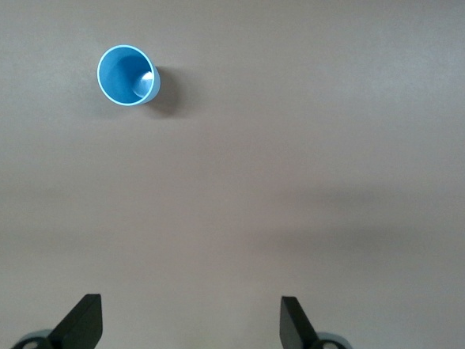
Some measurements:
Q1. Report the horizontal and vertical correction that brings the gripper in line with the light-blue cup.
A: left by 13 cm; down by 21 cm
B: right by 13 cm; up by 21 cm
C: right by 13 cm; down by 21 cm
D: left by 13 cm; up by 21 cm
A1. D

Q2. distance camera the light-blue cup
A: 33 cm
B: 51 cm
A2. B

